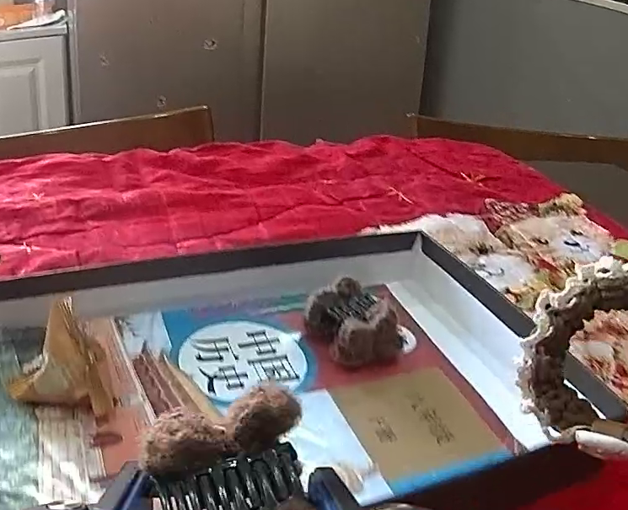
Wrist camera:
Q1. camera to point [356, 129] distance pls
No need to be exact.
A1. Approximately 166 cm

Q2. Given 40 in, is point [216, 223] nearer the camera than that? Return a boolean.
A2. True

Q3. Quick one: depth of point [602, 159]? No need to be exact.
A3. Approximately 100 cm

